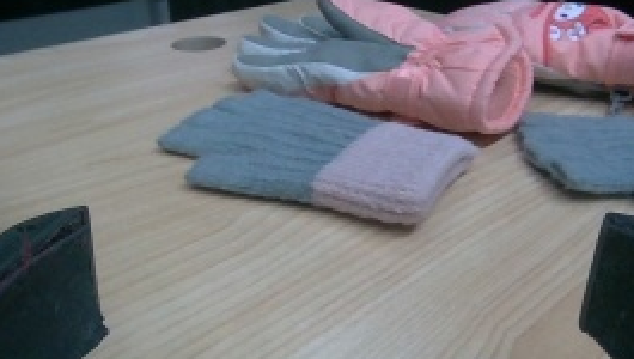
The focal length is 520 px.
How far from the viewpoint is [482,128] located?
286 mm

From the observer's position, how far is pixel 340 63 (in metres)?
0.325

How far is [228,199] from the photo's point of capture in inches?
9.61

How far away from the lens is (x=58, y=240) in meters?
0.078

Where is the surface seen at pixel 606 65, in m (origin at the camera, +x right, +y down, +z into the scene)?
(0.176, -0.069, 0.329)

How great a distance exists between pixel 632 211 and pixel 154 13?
1.552 meters

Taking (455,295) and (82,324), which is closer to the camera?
(82,324)

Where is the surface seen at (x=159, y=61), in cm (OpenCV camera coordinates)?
(-13.1, -9.8, 42.8)

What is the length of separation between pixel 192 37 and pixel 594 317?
1.524 feet

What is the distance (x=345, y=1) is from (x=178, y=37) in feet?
0.640

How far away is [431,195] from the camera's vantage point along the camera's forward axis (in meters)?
0.223

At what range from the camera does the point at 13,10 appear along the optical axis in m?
1.377

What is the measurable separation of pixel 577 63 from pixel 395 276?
222mm

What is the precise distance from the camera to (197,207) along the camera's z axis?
23.8cm

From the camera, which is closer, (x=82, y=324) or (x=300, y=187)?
(x=82, y=324)

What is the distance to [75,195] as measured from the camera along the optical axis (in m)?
0.246

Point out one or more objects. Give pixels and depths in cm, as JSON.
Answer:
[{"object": "pink cuff", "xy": [395, 173], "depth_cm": 23.3}, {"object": "grey palm", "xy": [360, 53], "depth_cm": 32.7}]

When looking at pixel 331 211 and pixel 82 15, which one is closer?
pixel 331 211
